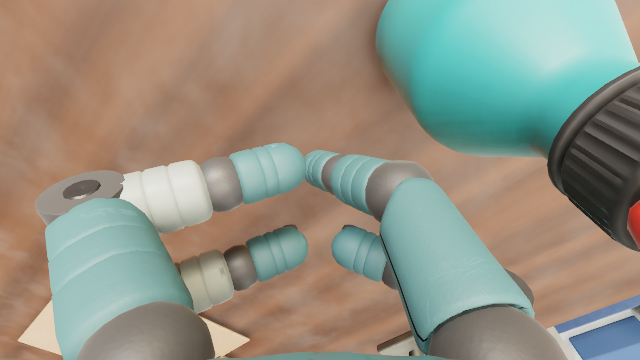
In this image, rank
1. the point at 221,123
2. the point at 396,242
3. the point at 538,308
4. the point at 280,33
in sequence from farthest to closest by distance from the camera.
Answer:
the point at 538,308 → the point at 221,123 → the point at 280,33 → the point at 396,242

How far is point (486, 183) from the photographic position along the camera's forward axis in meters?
0.20

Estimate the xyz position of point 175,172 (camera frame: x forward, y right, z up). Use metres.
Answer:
(0.075, -0.037, 0.002)

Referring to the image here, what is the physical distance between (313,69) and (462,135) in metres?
0.10

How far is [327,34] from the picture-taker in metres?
0.15

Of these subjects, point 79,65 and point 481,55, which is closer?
point 481,55

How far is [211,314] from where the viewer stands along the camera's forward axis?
287 millimetres

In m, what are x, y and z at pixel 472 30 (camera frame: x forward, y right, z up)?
(0.071, 0.037, 0.036)

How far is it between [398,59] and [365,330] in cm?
28.5

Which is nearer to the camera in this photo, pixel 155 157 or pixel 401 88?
pixel 401 88

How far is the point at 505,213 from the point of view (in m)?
0.21

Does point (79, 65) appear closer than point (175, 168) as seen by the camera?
No

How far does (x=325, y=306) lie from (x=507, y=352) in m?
0.26

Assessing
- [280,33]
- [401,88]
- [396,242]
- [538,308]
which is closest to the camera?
[396,242]

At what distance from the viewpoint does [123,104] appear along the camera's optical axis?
16.6 cm

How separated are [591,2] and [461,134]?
0.122 feet

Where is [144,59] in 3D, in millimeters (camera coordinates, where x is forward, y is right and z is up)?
(153, -91, 63)

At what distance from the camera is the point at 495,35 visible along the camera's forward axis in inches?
2.66

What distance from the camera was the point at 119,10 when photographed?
0.14 metres

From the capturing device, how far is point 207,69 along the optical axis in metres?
0.16

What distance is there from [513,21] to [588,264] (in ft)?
0.92

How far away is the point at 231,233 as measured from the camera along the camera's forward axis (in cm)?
22.5

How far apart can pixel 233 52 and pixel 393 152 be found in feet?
0.36
